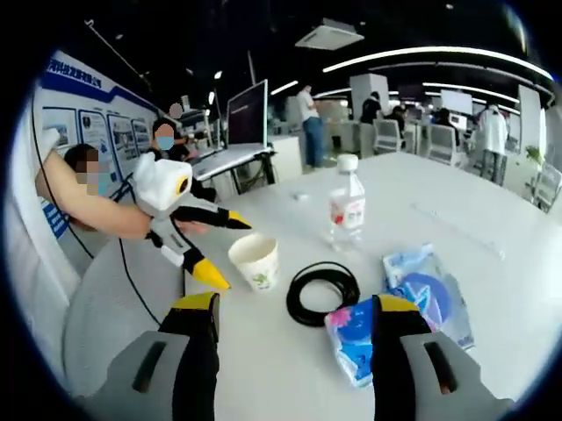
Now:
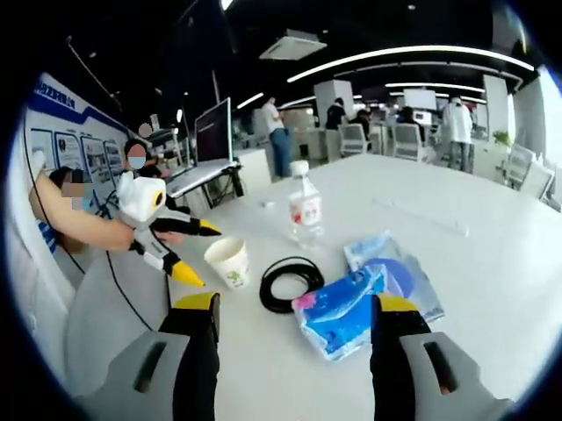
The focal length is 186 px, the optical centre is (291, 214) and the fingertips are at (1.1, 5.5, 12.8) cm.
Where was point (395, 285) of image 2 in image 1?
[436, 310]
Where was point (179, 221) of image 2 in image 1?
[205, 211]
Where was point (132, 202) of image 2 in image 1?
[151, 188]
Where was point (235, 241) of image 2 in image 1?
[266, 240]
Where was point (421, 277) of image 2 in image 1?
[459, 301]
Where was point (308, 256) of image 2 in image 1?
[344, 262]
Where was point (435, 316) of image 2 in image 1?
[466, 346]
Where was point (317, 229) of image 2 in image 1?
[357, 233]
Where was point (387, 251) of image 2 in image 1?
[427, 267]
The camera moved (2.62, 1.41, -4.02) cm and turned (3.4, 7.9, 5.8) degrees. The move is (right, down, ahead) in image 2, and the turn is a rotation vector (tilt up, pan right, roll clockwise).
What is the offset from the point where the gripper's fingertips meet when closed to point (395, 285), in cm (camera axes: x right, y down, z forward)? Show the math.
In image 1: (436, 310)
Lens distortion: too large to triangulate
Depth by eye ≈ 21.1 cm
Right of the camera ≈ 14.0 cm
Down from the camera ≈ 9.7 cm
Offset = (right, down, depth) - fingertips = (14.0, 9.7, 21.1) - (1.1, 5.5, 12.8) = (12.9, 4.2, 8.3) cm
Is that point where the fingertips would close? no
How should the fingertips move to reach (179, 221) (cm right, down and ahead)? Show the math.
In image 1: (205, 211)
Lens distortion: large, but it mostly cancels out here
Corrected for the turn = (205, 211) rotated by (-3.4, -7.9, -5.8) degrees = (172, 233)
Shift in y = 233 - 221 = 12 px
Pixels from centre = 233 - 214 = 19 px
Depth = (focal length × move down - pixels from centre × move ahead) / shift = (186 × 1.41 - 19 × (-4.02)) / 12 = (262.26 - (-76.38)) / 12 = 338.64 / 12 = 28.2 cm
Right of the camera ≈ -19.6 cm
Down from the camera ≈ 1.3 cm
Offset = (right, down, depth) - fingertips = (-19.6, 1.3, 28.2) - (1.1, 5.5, 12.8) = (-20.7, -4.2, 15.4) cm
Is that point where the fingertips would close? no
